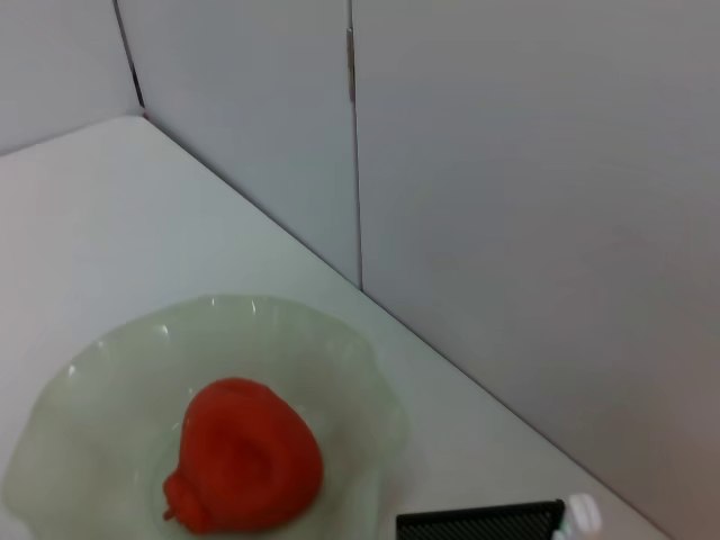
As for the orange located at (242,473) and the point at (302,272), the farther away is the point at (302,272).
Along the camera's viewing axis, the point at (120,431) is 43.4 cm out.
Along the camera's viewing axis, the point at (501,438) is 44.0 cm out.
